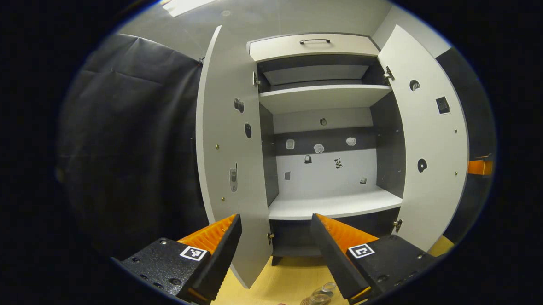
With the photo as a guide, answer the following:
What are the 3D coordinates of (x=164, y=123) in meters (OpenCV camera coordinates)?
(-0.517, -0.160, 0.562)

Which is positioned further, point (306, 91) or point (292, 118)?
point (292, 118)

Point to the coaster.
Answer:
[309, 304]

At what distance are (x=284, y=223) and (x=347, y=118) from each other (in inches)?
25.18

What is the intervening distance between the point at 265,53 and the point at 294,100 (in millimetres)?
228

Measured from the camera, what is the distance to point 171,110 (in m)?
0.592

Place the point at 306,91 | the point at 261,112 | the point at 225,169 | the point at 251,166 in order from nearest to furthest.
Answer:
the point at 225,169, the point at 251,166, the point at 306,91, the point at 261,112

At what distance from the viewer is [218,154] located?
0.225 meters

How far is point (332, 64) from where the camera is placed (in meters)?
0.443

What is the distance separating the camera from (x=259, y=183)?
38.8 cm

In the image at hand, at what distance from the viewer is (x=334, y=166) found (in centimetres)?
62.0

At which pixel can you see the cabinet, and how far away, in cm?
(325, 135), 62.9 cm

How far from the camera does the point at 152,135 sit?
0.502 m

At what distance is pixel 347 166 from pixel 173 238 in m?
0.991

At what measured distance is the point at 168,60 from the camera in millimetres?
489

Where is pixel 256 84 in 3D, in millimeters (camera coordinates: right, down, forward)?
(-50, -253, 433)

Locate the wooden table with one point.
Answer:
(279, 283)

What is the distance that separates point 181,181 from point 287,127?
627 millimetres

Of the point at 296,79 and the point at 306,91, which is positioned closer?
the point at 306,91

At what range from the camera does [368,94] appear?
421 mm
